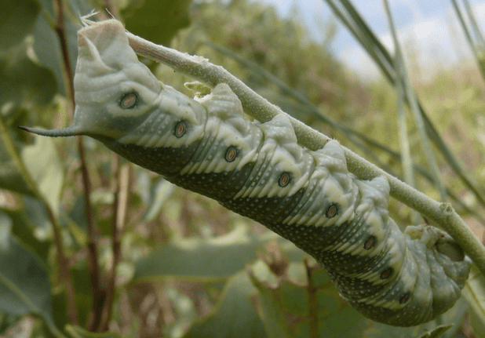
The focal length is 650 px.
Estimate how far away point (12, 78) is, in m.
0.149
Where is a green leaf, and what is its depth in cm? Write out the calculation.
Location: (202, 257)
Edges: (135, 270), (292, 245)
Apparent span = √((292 - 135)² + (270 - 245)²) = 159 px
True span ≈ 4.2 cm
Distance = focal length × true span / apparent span = 650 × 4.2 / 159 = 17.2 cm
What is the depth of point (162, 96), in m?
0.097
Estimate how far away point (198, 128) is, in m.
0.099
